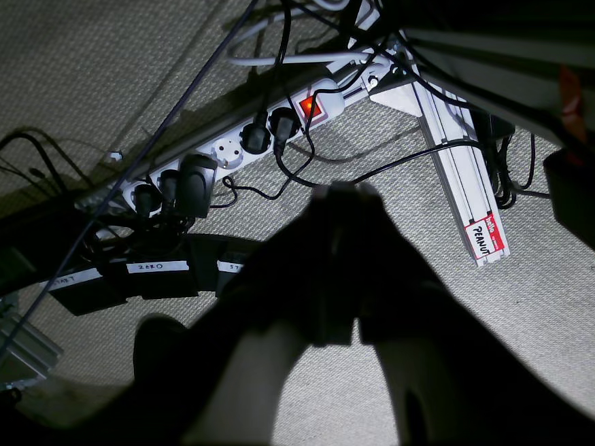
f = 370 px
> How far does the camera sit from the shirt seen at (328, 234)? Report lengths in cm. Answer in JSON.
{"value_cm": null}
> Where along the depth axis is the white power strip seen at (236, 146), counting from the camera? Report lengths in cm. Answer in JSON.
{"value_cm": 45.5}
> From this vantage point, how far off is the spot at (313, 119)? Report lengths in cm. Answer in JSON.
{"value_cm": 43.1}
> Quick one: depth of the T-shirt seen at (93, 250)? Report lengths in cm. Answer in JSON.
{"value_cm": null}
